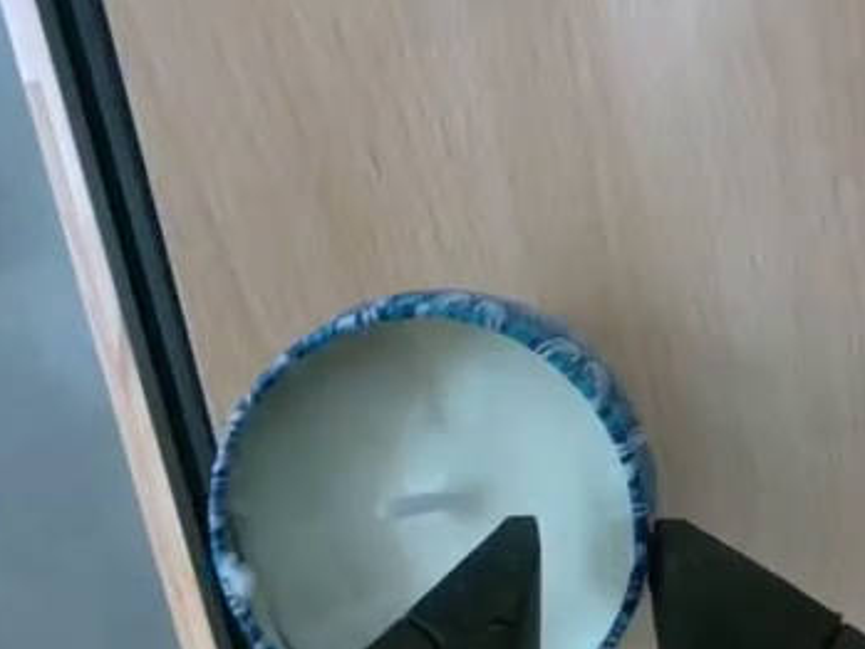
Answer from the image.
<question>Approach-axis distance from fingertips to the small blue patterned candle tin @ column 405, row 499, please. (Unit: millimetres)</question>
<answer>8 millimetres.</answer>
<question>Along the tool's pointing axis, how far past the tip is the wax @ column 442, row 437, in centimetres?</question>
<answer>1.0 centimetres.</answer>
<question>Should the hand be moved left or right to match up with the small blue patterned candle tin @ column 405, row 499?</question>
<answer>Left.</answer>
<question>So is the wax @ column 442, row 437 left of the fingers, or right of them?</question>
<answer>Left.</answer>
